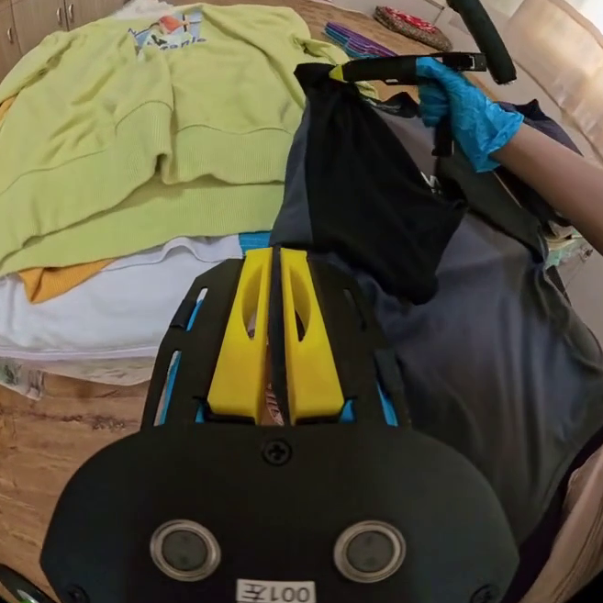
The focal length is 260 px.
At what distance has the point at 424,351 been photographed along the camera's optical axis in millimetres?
216

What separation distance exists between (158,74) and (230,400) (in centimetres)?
31.9

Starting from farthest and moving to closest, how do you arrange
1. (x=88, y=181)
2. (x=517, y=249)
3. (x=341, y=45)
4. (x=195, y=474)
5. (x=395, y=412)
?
(x=341, y=45) > (x=517, y=249) > (x=88, y=181) > (x=395, y=412) > (x=195, y=474)

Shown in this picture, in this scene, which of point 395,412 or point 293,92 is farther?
point 293,92

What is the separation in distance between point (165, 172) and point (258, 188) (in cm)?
8.9

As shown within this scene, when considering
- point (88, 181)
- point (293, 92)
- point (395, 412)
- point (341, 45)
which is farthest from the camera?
point (341, 45)

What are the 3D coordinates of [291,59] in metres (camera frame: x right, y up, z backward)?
(-0.012, 0.375, -0.286)

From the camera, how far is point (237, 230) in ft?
0.706

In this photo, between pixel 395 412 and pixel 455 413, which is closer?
pixel 395 412

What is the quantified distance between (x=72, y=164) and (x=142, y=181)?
0.088 m

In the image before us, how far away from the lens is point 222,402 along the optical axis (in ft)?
0.217

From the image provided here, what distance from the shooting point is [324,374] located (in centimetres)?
7.5

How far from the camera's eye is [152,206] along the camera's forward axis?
191 millimetres

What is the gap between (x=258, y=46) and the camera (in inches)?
9.69

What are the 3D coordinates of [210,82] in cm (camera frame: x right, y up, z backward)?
(-10.9, 25.8, -22.2)

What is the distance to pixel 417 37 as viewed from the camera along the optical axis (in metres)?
1.016

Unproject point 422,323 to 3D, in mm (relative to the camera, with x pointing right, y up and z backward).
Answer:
(113, -24, -230)

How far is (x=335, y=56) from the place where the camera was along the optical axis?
1.116ft

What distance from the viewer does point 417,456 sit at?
2.06 inches

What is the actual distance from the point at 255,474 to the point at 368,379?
0.041 metres

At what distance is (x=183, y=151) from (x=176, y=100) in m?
0.081

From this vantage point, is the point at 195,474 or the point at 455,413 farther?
the point at 455,413

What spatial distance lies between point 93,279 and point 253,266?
0.168 meters
